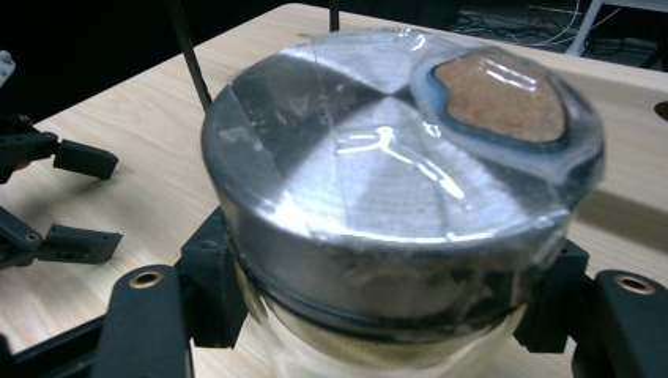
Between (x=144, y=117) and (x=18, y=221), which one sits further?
(x=144, y=117)

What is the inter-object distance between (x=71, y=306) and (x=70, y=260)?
2.9 cm

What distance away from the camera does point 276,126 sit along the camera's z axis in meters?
0.07

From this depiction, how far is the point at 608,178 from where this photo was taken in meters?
0.27

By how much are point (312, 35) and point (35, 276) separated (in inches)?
16.36

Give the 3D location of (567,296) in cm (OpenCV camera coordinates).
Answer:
(5.0, 2.3, 7.3)

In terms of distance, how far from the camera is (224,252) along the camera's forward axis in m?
0.07

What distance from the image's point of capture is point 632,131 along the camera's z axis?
30.3cm

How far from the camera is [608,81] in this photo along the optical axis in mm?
364

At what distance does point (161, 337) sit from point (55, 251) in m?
0.20

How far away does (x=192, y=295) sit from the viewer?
7.1 cm

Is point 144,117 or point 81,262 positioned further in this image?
point 144,117

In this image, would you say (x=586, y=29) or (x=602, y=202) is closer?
(x=602, y=202)

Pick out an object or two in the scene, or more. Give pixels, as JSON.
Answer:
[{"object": "small glass jar", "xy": [394, 237]}]

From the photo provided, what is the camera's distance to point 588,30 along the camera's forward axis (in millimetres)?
1596

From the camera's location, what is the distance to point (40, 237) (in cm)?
19.6

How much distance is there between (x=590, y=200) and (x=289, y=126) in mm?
271

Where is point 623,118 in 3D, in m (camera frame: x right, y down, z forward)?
(0.270, -0.065, 0.317)
